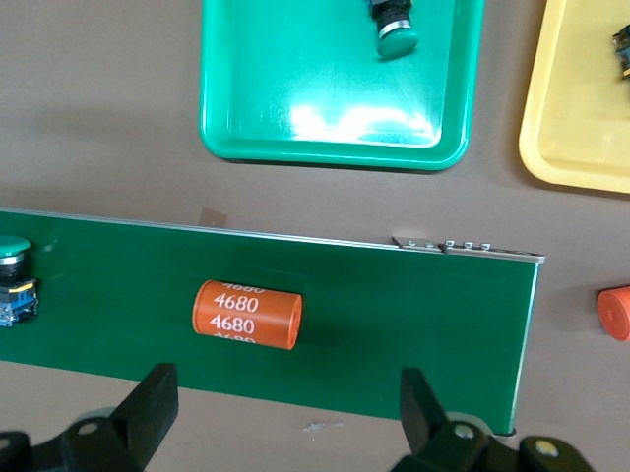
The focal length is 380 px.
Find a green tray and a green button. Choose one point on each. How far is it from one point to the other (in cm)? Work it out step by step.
Green tray: at (298, 88), depth: about 37.4 cm
Green button: at (401, 41), depth: about 33.4 cm
Offset in the image plane: about 9.6 cm
Depth offset = 37.4 - 33.4 = 4.0 cm
Total distance = sqrt(offset in the image plane^2 + depth offset^2) = sqrt(9.6^2 + 4.0^2) = 10.4 cm
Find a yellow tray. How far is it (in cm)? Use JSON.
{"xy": [574, 143], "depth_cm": 34.6}
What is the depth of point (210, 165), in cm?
39.6
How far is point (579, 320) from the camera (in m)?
0.368
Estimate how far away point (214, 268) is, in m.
0.333
